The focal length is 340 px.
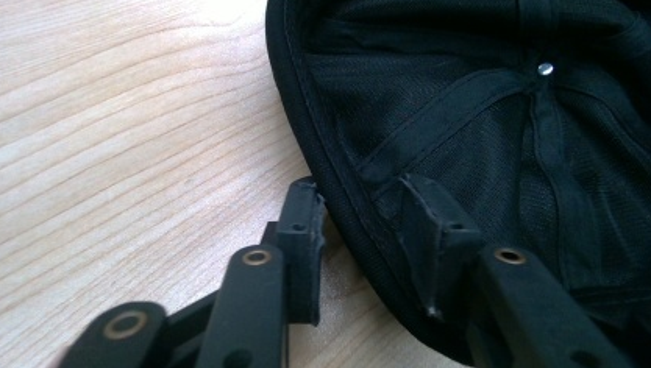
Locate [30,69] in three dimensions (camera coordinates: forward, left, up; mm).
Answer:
(131, 115, 45)

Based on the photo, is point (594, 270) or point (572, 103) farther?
point (572, 103)

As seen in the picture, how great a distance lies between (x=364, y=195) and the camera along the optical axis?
9.0 cm

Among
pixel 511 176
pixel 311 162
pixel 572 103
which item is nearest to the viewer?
pixel 311 162

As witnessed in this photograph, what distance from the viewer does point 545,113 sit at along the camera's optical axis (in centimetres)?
13.9

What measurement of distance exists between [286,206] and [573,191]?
10.1cm

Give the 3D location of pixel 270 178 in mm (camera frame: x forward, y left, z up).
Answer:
(124, 20, 2)

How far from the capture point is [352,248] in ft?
0.280

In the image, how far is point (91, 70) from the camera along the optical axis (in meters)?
0.135

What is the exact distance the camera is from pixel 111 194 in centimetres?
11.4

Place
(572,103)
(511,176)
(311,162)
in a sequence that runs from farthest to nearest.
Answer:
(572,103) > (511,176) > (311,162)

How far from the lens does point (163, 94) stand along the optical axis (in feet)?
0.440

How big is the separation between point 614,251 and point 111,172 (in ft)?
0.549

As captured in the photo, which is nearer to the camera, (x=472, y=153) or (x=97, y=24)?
(x=472, y=153)

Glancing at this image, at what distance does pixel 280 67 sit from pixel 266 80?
0.055 metres

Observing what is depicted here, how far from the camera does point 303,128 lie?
9.0cm

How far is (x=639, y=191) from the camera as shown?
12.0cm

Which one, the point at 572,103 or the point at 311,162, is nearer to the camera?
the point at 311,162

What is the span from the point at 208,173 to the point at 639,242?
0.474 ft

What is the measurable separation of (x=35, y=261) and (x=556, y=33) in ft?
0.698

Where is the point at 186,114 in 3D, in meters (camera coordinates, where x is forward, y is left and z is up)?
(0.131, 0.054, 0.027)

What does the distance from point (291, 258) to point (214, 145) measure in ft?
0.232

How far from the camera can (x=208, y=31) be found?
0.152 metres
